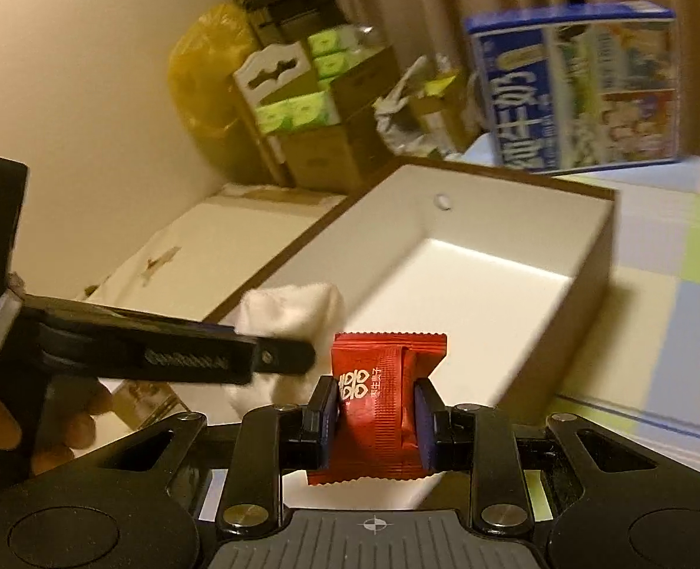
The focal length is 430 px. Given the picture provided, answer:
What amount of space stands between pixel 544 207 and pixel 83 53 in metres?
1.516

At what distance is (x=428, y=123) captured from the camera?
3.622ft

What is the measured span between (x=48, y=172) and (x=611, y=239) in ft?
5.125

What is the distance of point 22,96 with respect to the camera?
105.6 centimetres

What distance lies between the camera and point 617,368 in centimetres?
31.7

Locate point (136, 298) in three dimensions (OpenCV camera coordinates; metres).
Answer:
(-0.669, 0.046, 1.275)

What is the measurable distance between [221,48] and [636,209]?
4.399ft

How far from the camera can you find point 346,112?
3.710 feet

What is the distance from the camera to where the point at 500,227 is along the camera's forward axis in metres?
0.434

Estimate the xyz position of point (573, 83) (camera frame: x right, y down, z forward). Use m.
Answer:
(0.270, -0.248, 0.451)

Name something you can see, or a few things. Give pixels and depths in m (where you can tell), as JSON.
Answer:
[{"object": "yellow bag", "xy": [204, 75], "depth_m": 1.297}, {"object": "red snack packet", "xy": [385, 394], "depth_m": 0.125}, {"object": "white cloth", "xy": [292, 311]}]

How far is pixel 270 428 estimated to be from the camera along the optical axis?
0.282 ft

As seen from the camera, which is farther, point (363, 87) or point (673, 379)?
point (363, 87)

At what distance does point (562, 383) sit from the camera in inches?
12.97

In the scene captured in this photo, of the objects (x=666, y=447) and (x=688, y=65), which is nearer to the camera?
(x=666, y=447)

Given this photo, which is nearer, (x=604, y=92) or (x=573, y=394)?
(x=573, y=394)

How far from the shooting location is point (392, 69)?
1.287 m

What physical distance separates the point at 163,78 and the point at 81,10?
42.6 cm
